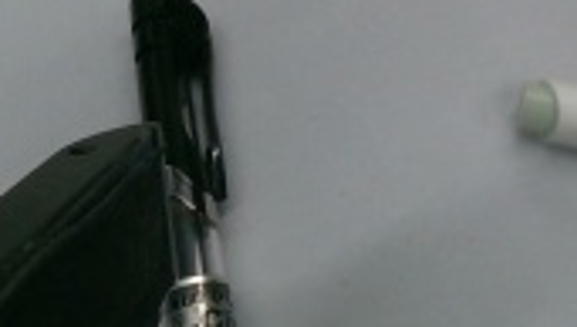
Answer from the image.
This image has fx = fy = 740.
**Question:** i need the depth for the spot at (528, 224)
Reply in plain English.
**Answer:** In camera coordinates, the spot at (528, 224) has a depth of 14.2 centimeters.

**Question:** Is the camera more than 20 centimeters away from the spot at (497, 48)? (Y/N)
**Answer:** N

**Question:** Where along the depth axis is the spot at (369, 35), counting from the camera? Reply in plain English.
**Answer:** In this image, the depth of the spot at (369, 35) is roughly 16.5 centimeters.

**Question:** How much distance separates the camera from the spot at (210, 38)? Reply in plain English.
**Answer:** The distance from the camera to the spot at (210, 38) is 16.4 centimeters.

